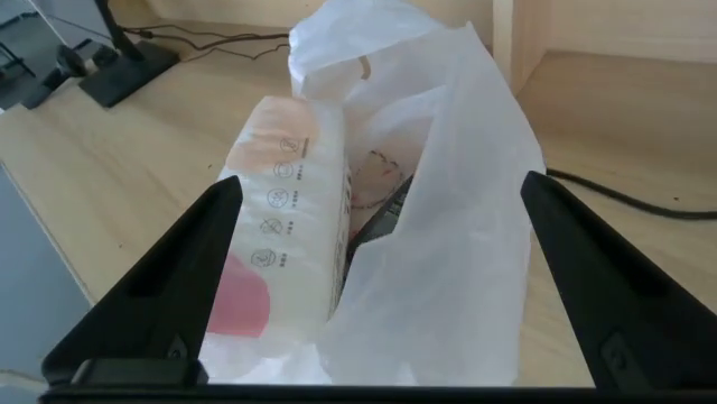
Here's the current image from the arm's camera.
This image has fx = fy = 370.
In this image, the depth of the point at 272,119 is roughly 25.5 cm.
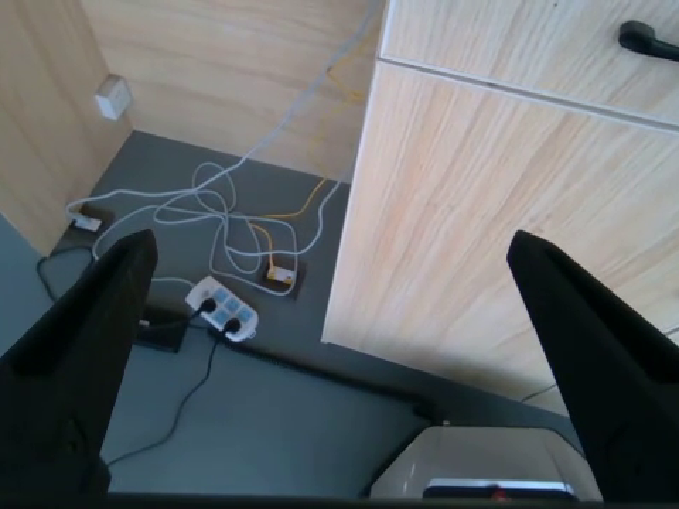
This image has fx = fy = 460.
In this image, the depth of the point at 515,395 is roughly 96.5 cm.
